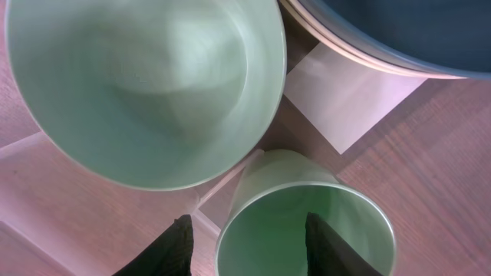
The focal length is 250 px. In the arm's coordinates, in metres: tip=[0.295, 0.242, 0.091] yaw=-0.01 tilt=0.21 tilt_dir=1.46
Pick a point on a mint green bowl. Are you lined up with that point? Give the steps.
Mint green bowl: pixel (149, 75)
Going straight down, the gripper lands at: (241, 155)
Error right in the picture: about -0.057 m
Error up in the picture: about 0.057 m
Picture right, in the arm's axes = (cos(yaw), sin(yaw)) = (cos(-0.01), sin(-0.01)) = (1.000, -0.010)
Picture up, in the arm's axes = (-sin(yaw), cos(yaw)) = (0.010, 1.000)
Move = error right * picture right + error up * picture up = -0.057 * (1.000, -0.010) + 0.057 * (0.010, 1.000) = (-0.056, 0.058) m
Target = tip + move = (0.295, 0.242) + (-0.056, 0.058) = (0.239, 0.300) m
Distance to move = sqrt((-0.056)^2 + 0.058^2) = 0.081 m
Lined up (within 0.02 m)? 0.081 >= 0.02, so no
